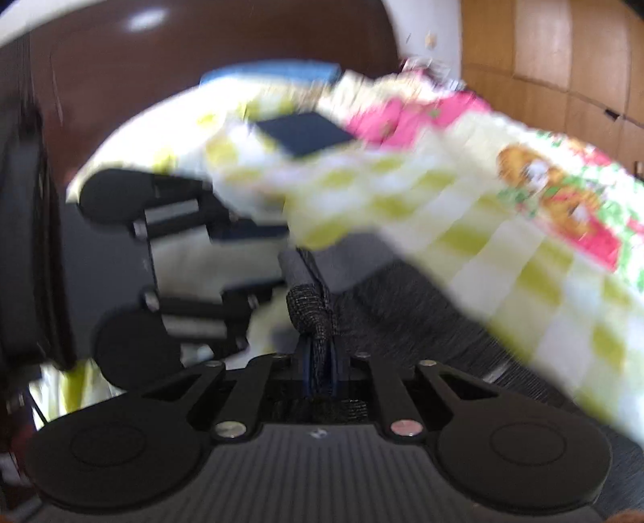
(1) In this photo, does the checked bed at pixel <462, 209> lie less than 150 mm from the point the shot was taken from?
Solution: no
(2) Let me check the distance from the checked bed at pixel <462, 209> to the point at <446, 95>. (in mm)
Solution: Measured in 3D, the distance from the checked bed at pixel <462, 209> to the point at <446, 95> is 915 mm.
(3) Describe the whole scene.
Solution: A black gripper is holding dark grey fabric beside a bed, with another black gripper at the left. The bed has a dark brown headboard and green-and-white checked bedding, with some colourful pink and floral fabric on it. Light brown wooden panels are visible in the background.
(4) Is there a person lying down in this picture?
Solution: No, nobody is there.
(5) Give me the difference in range between the point at <416, 20> and the point at <556, 224>, the first being farther. (in mm)
Solution: Along the optical axis, the point at <416, 20> is offset behind the point at <556, 224> by 858 mm.
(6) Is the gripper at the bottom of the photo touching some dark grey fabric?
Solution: Yes, its jaws are on a piece of dark grey cloth.
